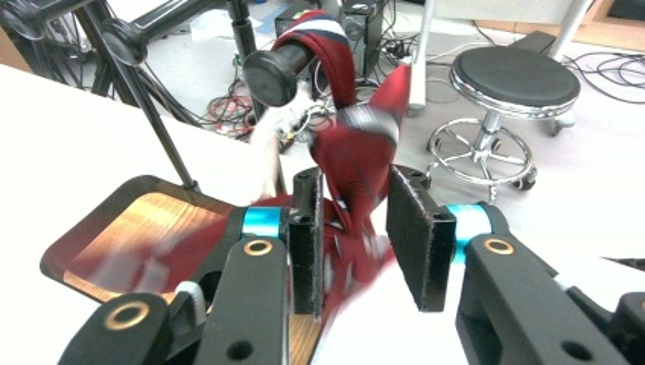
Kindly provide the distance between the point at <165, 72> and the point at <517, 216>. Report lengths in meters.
1.858 m.
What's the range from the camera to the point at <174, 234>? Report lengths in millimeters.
258 mm.
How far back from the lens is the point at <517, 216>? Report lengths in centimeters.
107.5 cm.
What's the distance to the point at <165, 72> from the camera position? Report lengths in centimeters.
184.9 cm.
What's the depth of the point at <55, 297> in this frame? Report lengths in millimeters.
233 mm.
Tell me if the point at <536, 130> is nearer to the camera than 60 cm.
No.
